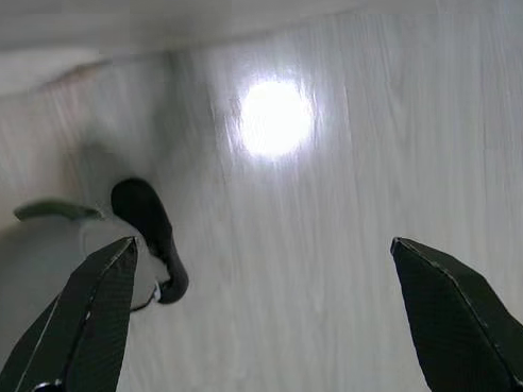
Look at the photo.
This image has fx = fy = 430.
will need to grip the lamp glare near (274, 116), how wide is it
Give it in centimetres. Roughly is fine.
10 cm
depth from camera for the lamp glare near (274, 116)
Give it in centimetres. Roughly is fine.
59 cm
